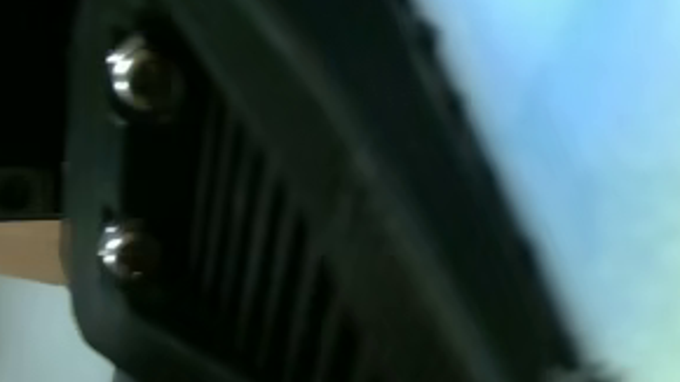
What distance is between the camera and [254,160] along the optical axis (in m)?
0.063

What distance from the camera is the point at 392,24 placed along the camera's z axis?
52 millimetres

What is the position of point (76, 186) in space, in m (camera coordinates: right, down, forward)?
(-0.029, -0.001, 0.083)

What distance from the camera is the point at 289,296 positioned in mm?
61

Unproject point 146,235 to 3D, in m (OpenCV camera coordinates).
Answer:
(-0.019, 0.004, 0.076)

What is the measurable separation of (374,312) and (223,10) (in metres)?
0.025

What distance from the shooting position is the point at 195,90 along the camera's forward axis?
0.070m

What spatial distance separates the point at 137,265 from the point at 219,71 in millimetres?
26

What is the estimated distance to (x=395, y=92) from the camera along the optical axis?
0.049 meters

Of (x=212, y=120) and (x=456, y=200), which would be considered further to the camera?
(x=212, y=120)

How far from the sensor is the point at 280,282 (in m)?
0.061

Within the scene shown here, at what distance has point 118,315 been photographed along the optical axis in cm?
7.5

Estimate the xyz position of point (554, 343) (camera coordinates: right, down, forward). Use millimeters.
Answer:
(12, 8, 41)

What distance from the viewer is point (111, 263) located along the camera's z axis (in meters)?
0.075

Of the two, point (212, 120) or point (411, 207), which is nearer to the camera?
point (411, 207)

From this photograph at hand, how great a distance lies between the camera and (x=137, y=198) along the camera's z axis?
74 mm
